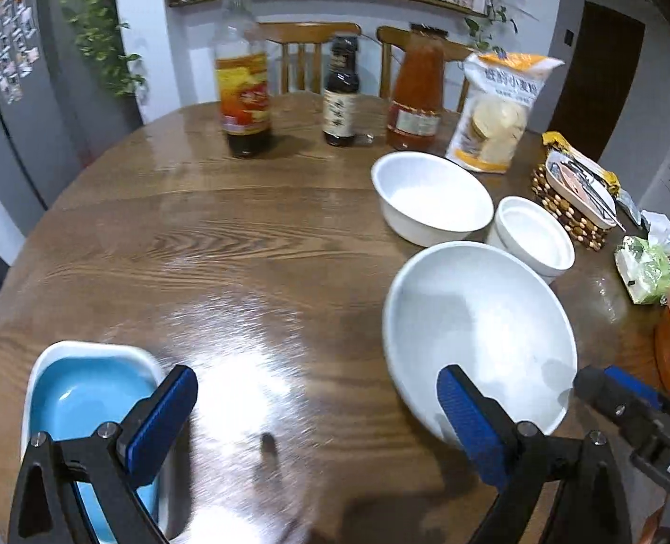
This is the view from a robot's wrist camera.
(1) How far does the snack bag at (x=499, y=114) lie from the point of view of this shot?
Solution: Approx. 29.3 cm.
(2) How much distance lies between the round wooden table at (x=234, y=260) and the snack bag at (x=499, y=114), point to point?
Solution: Approx. 36.6 cm.
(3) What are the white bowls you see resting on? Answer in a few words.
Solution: The brown wooden table
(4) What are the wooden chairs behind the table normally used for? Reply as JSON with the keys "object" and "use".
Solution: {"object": "wooden chair", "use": "sitting on"}
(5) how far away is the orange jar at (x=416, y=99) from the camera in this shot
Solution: Approx. 30.8 cm.
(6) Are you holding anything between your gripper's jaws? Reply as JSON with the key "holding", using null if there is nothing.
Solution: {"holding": null}
